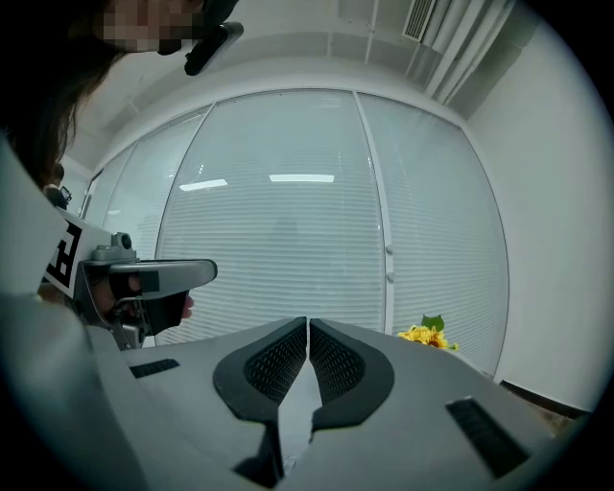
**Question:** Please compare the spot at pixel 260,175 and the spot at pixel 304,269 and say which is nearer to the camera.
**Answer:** the spot at pixel 304,269

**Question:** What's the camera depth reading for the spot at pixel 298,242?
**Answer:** about 0.545 metres

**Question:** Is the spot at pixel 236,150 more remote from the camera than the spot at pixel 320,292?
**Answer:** yes

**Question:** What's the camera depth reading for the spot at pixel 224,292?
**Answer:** about 0.513 metres

